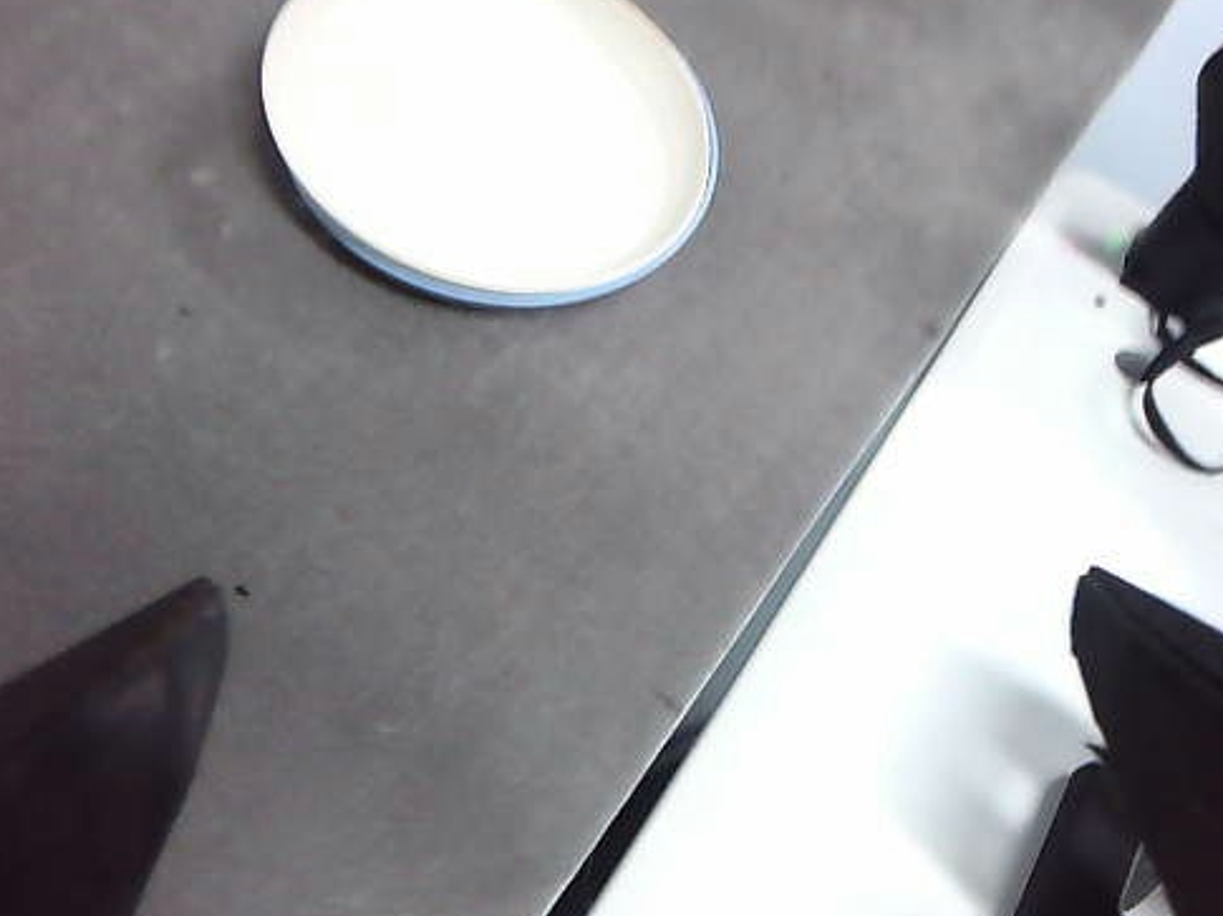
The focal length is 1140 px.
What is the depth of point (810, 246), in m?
0.556
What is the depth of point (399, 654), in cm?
41.2
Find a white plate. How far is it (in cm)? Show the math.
Position in the image: (492, 127)
Endpoints: (268, 119), (709, 119)
Size in the image = 709 - 268 = 441 px
Actual size ≈ 20.0 cm
Distance = focal length * actual size / size in the image = 1140 * 20.0 / 441 = 51.7 cm
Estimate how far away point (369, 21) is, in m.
0.543
